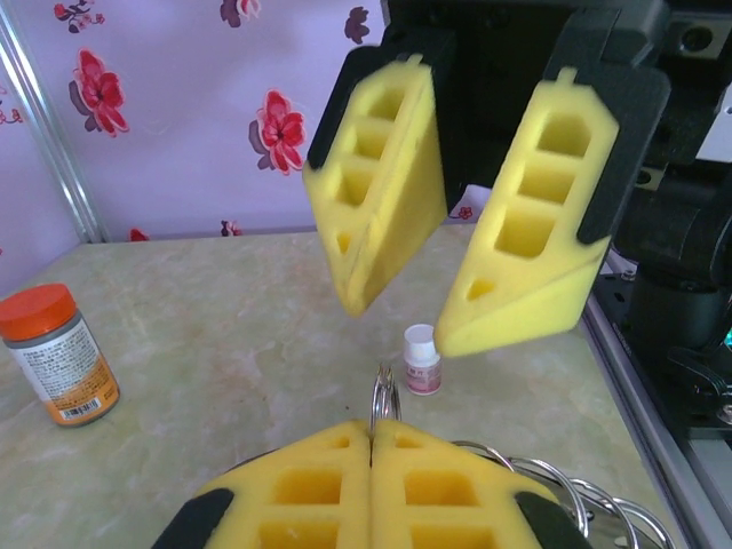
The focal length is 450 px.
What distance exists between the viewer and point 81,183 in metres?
0.733

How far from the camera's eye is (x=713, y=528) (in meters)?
0.244

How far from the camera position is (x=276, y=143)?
2.182ft

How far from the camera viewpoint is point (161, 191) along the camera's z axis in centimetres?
73.0

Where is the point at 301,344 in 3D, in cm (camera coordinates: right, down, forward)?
(-6.2, 6.8, 43.0)

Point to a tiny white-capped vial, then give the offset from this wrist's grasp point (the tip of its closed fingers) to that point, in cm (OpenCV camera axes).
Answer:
(422, 360), offset (4.1, 3.5, 24.1)

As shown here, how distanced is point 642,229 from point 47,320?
42.8 cm

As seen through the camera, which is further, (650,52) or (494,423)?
(494,423)

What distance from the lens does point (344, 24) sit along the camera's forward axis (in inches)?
22.68

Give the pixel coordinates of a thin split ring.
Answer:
[383, 398]

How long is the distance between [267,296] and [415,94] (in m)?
0.428

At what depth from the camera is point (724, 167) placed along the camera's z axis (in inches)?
10.98

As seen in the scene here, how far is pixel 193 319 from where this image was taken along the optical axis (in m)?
0.491

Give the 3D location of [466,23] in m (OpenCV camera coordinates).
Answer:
(0.027, -0.068, 0.120)

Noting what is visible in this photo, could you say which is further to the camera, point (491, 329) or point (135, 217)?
point (135, 217)

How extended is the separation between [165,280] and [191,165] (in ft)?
0.708

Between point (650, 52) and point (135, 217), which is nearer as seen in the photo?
point (650, 52)

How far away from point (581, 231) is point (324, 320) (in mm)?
384

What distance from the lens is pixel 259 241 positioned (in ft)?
2.160
